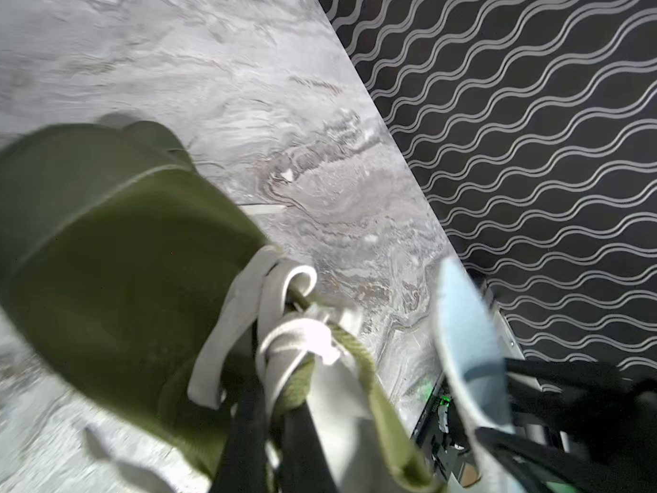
Operator: Judging from the image, how far is pixel (411, 397) from pixel (643, 58) (cm)? Number only.
Robot: 53.4
Operator: Pixel (268, 486): less than 20 cm from camera? Answer yes or no.
Robot: Yes.
Operator: Which has the larger distance to the camera, pixel (624, 306) or pixel (140, 490)?
Robot: pixel (624, 306)
